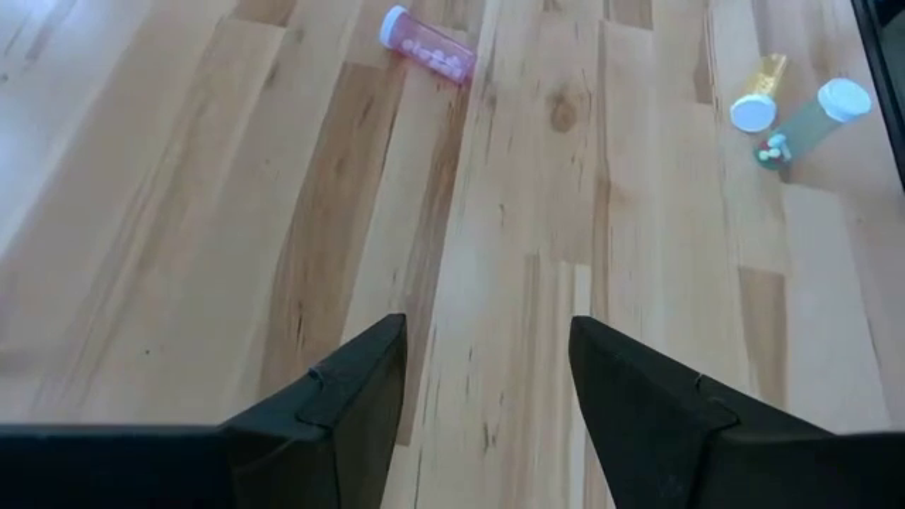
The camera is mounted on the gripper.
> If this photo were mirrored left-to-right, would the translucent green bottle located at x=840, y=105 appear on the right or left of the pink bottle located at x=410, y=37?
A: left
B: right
A
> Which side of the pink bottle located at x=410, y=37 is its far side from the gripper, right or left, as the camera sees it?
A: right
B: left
B
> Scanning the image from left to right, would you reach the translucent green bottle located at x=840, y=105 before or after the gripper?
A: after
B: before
A
